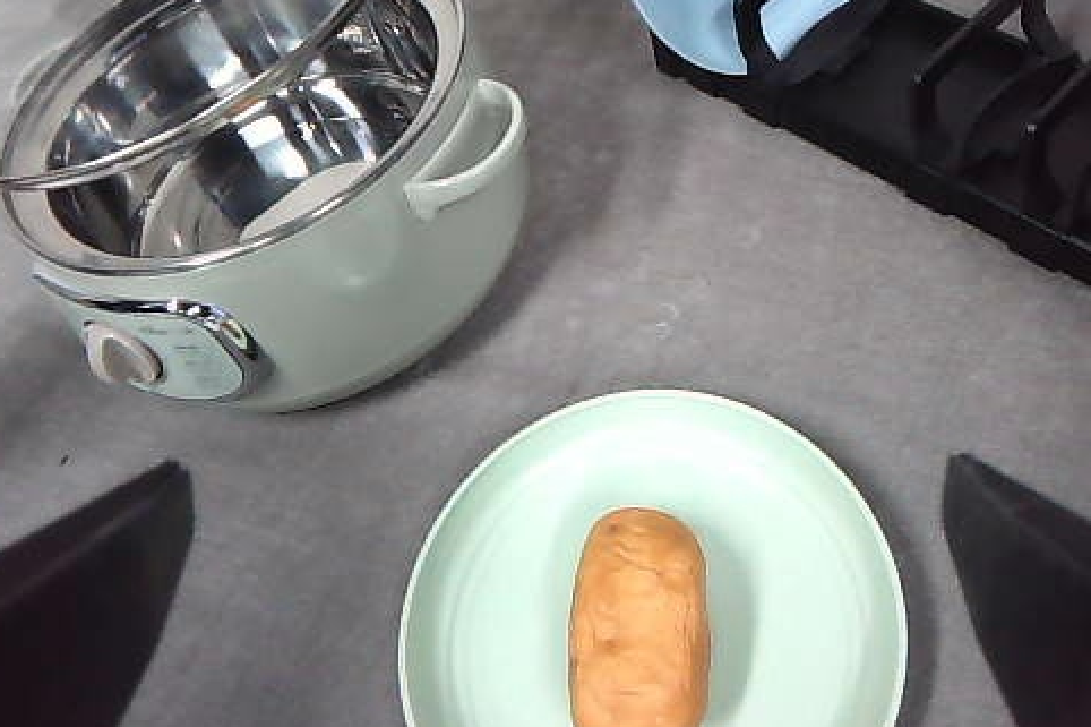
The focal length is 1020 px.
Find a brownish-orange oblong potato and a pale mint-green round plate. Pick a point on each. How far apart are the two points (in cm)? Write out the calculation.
Brownish-orange oblong potato: pixel (639, 630), depth ≈ 37.2 cm
Pale mint-green round plate: pixel (505, 614), depth ≈ 43.4 cm
Offset in the image plane ≈ 5.5 cm
Depth offset = 43.4 − 37.2 = 6.2 cm
Distance = √(offset in the image plane² + depth offset²) = √(5.5² + 6.2²) = 8.3 cm
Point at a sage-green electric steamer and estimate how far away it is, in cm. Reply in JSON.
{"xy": [311, 295], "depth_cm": 45.3}
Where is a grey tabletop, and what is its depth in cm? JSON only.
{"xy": [729, 275], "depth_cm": 53.0}
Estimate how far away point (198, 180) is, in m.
0.580
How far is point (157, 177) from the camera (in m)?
0.567
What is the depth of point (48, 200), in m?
0.499
